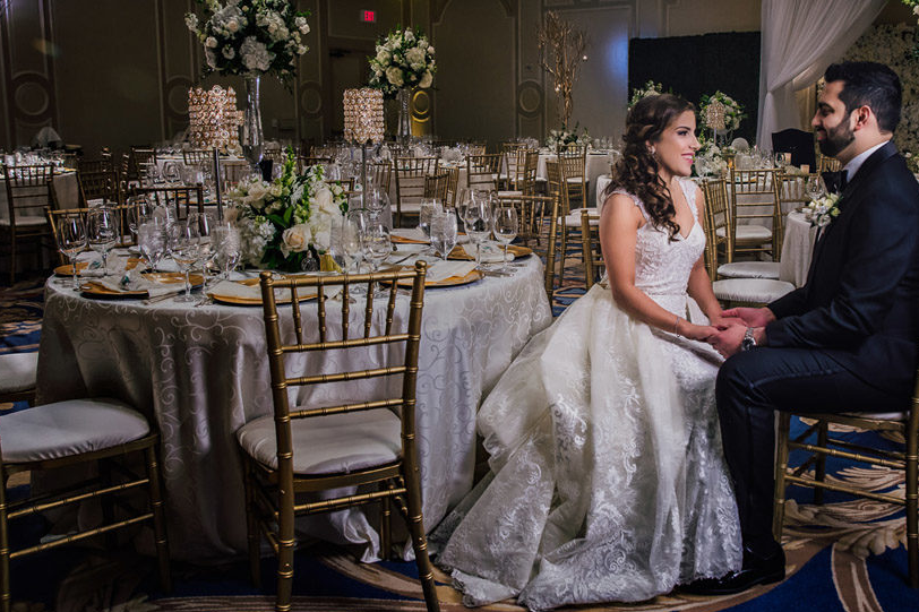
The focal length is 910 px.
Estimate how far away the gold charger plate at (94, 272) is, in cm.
315.8
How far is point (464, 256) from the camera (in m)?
3.55
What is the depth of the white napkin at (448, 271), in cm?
312.5
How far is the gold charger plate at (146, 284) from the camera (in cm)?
277.7
